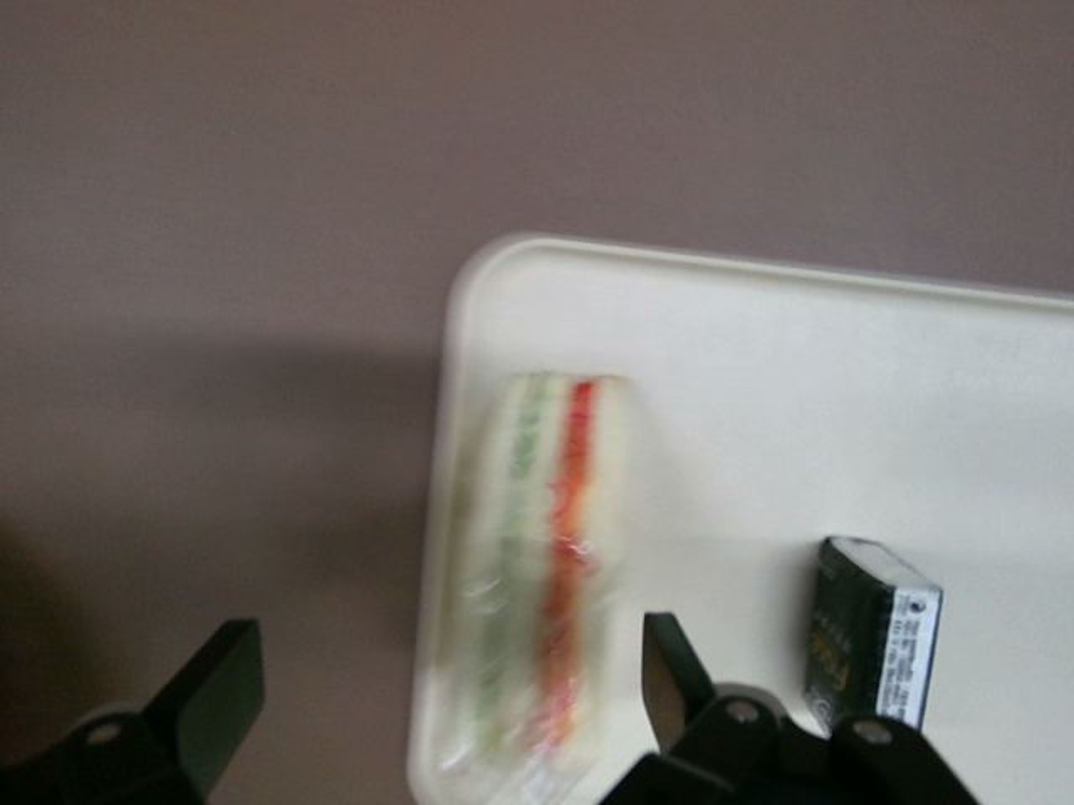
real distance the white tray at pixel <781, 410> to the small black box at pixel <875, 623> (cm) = 9
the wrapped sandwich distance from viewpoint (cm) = 21
